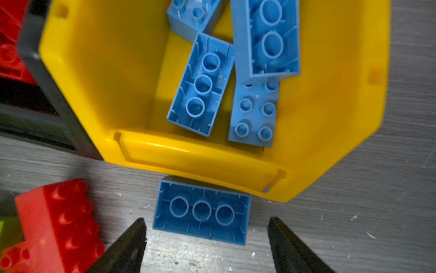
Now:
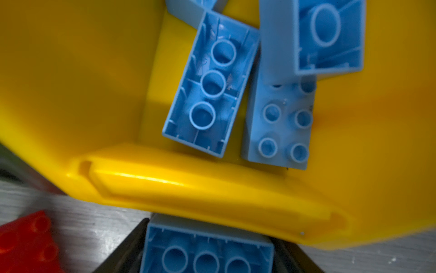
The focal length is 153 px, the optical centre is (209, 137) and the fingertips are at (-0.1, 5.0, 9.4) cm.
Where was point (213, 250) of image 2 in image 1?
[206, 200]
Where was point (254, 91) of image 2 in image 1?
[234, 90]
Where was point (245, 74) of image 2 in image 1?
[226, 77]
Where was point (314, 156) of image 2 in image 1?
[278, 137]
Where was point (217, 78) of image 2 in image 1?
[206, 80]
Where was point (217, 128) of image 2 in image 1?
[206, 117]
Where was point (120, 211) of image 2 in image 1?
[138, 178]
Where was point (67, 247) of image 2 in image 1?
[98, 206]
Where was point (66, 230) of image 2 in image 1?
[98, 194]
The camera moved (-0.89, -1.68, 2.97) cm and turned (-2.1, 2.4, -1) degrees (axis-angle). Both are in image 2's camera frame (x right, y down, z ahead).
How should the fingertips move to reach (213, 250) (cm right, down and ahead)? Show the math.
In image 1: (206, 200)
Lens distortion: small
Without the rotation = (206, 200) rotated by (2.1, -2.4, 1) degrees = (199, 194)
Disparity in y = 194 - 250 = -56 px
Pixels from centre = 194 - 137 = 57 px
Depth = (focal length * move down - pixels from centre * move ahead) / disparity = (153 * (-1.68) - 57 * 2.97) / (-56) = (-257.04 - 169.29) / (-56) = -426.33 / (-56) = 7.6 cm
Right of the camera ~ 0.2 cm
Down from the camera ~ 5.3 cm
Offset = (right, down, depth) - fingertips = (0.2, 5.3, 7.6) - (-0.1, 5.0, 9.4) = (0.3, 0.3, -1.8) cm
Between the fingers? yes
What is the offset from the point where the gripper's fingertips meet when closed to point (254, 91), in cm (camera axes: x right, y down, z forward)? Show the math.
In image 1: (234, 90)
Lens distortion: small
Without the rotation = (234, 90) rotated by (2.1, -2.4, 1) degrees = (229, 84)
Disparity in x = 229 - 254 = -25 px
Pixels from centre = 229 - 209 = 20 px
Depth = (focal length * move right - pixels from centre * move ahead) / disparity = (153 * (-0.89) - 20 * 2.97) / (-25) = (-136.17 - 59.4) / (-25) = -195.57 / (-25) = 7.8 cm
Right of the camera = (x - centre x) * depth / focal length = (254 - 209) * 7.8 / 153 = 2.3 cm
Down from the camera = (y - centre y) * depth / focal length = (91 - 137) * 7.8 / 153 = -2.3 cm
Offset = (right, down, depth) - fingertips = (2.3, -2.3, 7.8) - (-0.1, 5.0, 9.4) = (2.4, -7.3, -1.6) cm
Between the fingers? no
